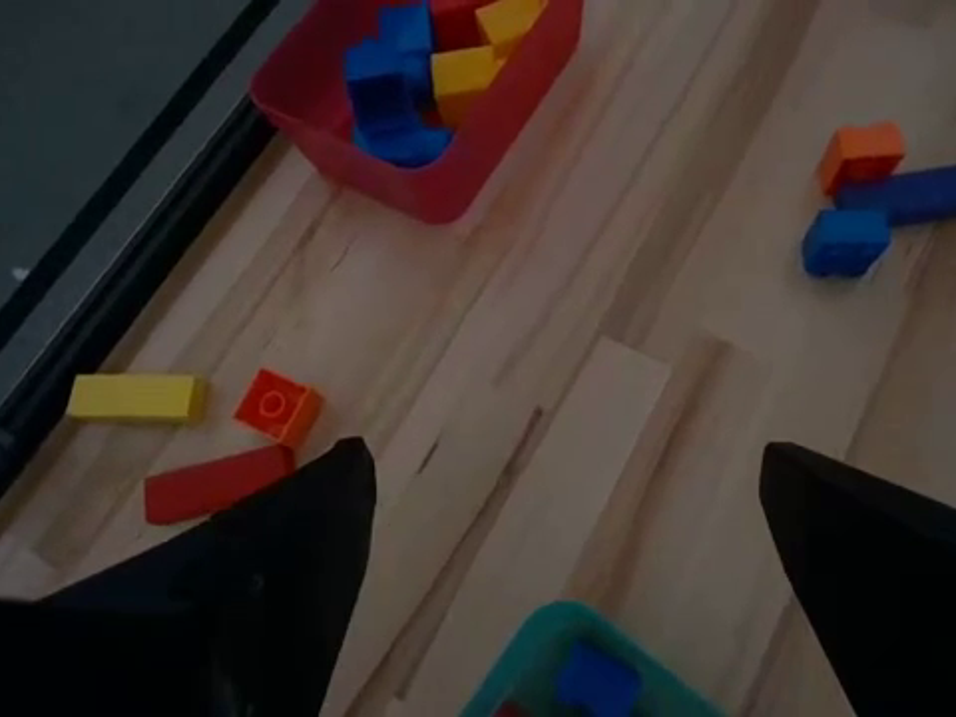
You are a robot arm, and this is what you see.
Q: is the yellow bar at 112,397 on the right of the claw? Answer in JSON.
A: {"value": false}
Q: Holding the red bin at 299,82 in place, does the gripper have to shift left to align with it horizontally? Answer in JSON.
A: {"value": true}
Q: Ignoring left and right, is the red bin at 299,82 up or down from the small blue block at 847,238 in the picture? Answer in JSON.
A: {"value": "up"}
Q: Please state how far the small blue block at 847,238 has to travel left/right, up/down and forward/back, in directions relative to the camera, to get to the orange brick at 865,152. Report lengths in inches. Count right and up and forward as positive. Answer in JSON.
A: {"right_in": 1, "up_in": 2, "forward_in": 1}
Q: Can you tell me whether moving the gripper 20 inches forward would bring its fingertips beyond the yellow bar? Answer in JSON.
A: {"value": true}
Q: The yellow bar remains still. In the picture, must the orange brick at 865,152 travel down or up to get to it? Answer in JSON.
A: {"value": "down"}
